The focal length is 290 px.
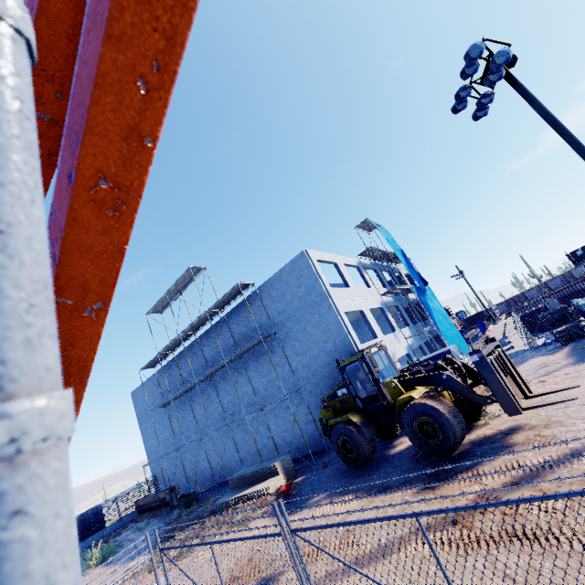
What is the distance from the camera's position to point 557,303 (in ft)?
106

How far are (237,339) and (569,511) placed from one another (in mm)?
19938

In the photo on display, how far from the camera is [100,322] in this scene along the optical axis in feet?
1.73

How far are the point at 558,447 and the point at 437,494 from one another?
10.8 ft

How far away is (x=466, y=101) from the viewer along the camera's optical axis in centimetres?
1145

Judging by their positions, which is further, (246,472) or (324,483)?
(246,472)

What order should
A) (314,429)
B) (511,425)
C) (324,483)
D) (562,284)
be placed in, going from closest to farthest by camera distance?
(511,425) < (324,483) < (314,429) < (562,284)

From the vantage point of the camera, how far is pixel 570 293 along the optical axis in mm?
53281

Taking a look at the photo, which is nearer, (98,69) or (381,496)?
(98,69)

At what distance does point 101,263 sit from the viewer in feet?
1.54

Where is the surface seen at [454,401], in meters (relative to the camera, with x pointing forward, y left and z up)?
(11.54, -6.40, -4.31)

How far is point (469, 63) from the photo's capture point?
9781mm

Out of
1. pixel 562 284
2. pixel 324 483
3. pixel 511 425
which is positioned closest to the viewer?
pixel 511 425

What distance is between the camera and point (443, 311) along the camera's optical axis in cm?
3166

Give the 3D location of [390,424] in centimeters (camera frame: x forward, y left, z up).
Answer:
(1218, -409, -550)

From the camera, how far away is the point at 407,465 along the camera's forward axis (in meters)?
10.7

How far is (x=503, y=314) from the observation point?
5969 cm

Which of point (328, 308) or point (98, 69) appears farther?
point (328, 308)

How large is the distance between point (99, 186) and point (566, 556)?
7568mm

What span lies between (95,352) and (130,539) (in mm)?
27479

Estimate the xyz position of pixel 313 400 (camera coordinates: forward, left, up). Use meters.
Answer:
(18.78, -1.38, -6.95)

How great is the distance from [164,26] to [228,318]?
2387 cm

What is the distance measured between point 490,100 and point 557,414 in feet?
36.5
